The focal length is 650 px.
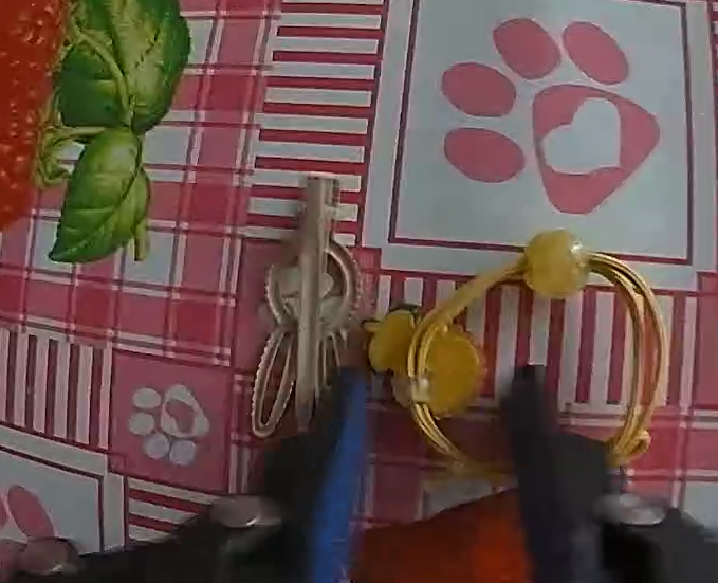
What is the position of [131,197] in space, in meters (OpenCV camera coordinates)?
(-0.054, -0.021, 0.146)

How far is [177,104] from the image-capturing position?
146mm

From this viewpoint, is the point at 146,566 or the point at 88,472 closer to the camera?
the point at 146,566

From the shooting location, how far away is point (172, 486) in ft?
0.458

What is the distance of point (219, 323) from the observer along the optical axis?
0.460 ft

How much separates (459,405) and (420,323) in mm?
18

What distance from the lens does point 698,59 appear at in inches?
5.01

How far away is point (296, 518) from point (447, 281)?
0.210 ft

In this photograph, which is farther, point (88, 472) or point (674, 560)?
point (88, 472)

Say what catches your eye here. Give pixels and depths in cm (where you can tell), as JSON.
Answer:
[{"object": "silver clip", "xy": [309, 306], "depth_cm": 13.7}, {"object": "yellow bracelet", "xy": [535, 338]}]

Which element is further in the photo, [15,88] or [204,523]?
[15,88]

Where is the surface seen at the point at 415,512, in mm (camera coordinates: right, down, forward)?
(11, 46, 130)

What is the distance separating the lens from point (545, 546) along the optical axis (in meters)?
0.078

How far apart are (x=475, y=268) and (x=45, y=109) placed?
0.116 m

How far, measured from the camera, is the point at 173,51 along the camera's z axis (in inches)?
5.81

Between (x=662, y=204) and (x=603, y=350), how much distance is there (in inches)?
1.33

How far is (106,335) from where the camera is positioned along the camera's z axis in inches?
5.69

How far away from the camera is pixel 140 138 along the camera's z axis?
14.7 centimetres
